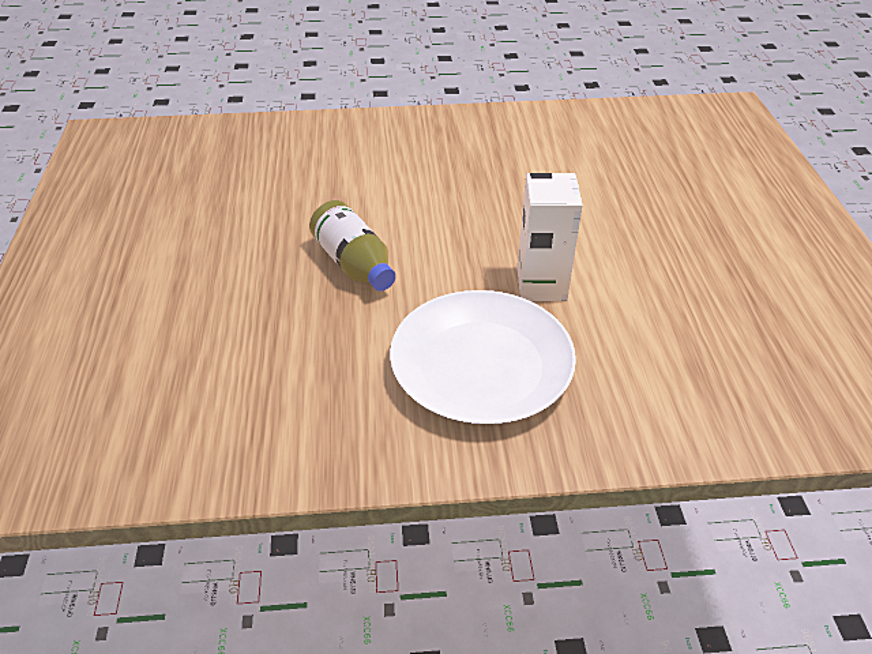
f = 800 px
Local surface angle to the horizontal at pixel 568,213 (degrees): 90
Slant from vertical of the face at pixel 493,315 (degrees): 63
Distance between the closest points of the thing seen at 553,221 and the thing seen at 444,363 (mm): 20
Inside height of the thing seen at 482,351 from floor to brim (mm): 19
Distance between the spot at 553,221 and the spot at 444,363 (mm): 192
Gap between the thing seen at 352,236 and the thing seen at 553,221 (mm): 146
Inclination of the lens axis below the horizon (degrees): 44
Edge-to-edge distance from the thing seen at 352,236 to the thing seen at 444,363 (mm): 54
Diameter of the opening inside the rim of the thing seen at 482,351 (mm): 190
